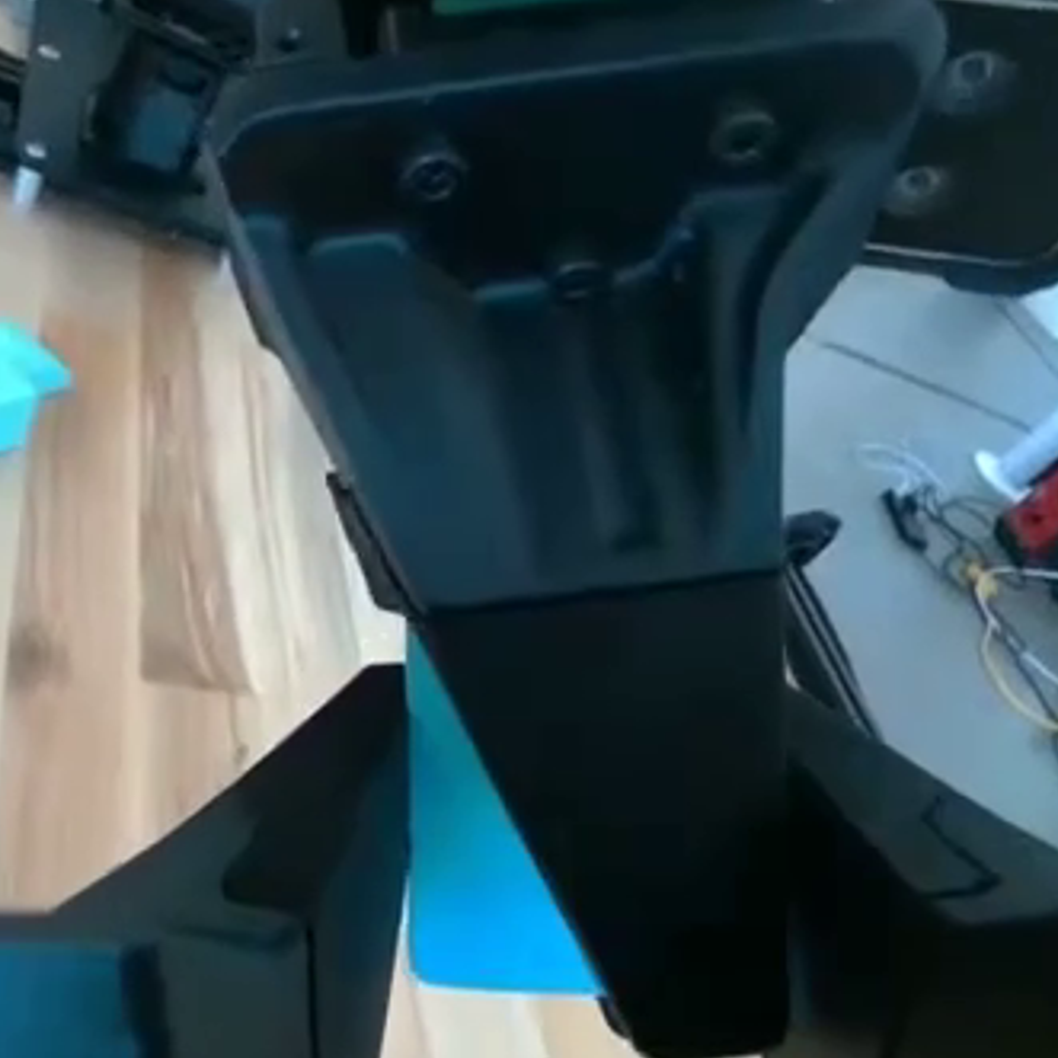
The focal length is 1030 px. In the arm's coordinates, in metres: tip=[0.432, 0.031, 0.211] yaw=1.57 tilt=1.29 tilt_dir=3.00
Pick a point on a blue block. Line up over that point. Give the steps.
Blue block: at (487, 931)
Where the gripper would land: (541, 708)
Error right in the picture ~ -0.003 m
Error up in the picture ~ -0.022 m
Picture right, in the arm's axes = (cos(yaw), sin(yaw)) = (cos(1.57), sin(1.57)) = (0.001, 1.000)
Picture up, in the arm's axes = (-sin(yaw), cos(yaw)) = (-1.000, 0.001)
Move = error right * picture right + error up * picture up = -0.003 * (0.001, 1.000) + (-0.022) * (-1.000, 0.001) = (0.022, -0.003) m
Target = tip + move = (0.432, 0.031) + (0.022, -0.003) = (0.454, 0.028) m
Length of the move = sqrt(0.022**2 + (-0.003)**2) = 0.022 m
Lined up to begin with (within 0.02 m)? 0.022 >= 0.02, so no
